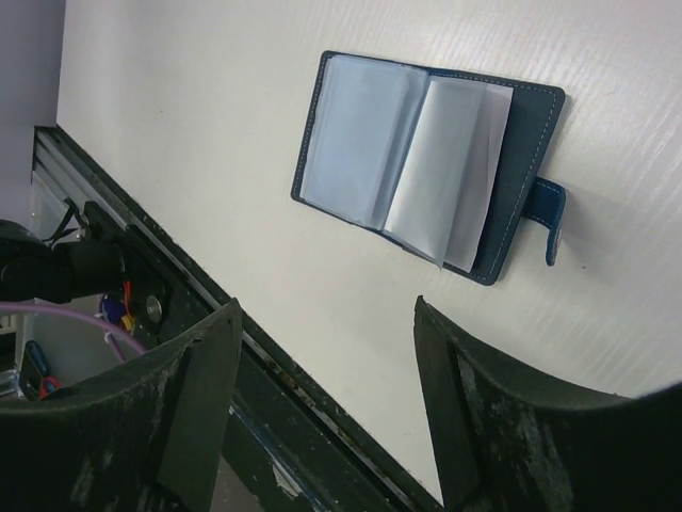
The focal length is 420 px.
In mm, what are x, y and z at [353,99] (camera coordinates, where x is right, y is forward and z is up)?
(6, 259, 98)

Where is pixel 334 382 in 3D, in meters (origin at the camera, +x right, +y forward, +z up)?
(-0.007, 0.315, -0.093)

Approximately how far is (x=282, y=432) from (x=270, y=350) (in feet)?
0.238

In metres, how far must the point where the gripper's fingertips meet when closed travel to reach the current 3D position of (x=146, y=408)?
0.079

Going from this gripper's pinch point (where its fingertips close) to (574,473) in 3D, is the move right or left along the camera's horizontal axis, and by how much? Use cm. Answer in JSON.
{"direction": "right", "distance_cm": 3.5}

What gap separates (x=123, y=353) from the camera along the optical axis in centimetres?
52.6

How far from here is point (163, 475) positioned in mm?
84

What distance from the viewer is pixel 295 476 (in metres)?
0.357

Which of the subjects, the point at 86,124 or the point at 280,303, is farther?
the point at 86,124

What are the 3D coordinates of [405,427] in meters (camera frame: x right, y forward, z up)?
(0.042, 0.282, -0.114)

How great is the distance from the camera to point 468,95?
8.41 inches

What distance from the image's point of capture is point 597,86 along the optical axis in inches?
7.52

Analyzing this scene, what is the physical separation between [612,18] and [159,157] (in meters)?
0.387

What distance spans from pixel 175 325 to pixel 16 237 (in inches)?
6.56

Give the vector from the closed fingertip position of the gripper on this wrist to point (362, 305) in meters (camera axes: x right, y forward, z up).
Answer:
(0.019, 0.141, -0.013)

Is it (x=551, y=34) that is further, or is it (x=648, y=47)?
(x=551, y=34)

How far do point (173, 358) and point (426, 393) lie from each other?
76 millimetres

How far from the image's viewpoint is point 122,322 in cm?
51.5

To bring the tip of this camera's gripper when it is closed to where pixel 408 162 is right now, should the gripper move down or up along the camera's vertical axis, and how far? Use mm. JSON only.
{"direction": "up", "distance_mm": 75}

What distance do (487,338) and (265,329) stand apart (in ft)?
0.621

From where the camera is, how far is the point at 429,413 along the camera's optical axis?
0.408 ft

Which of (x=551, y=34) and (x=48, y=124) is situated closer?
(x=551, y=34)

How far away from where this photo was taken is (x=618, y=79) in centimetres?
18.6

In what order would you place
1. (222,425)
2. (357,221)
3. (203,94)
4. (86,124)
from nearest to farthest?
(222,425)
(357,221)
(203,94)
(86,124)

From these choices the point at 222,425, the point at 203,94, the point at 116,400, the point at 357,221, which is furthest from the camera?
the point at 203,94

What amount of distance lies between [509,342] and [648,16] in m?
0.164

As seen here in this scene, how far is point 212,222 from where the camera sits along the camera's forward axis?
0.381 metres
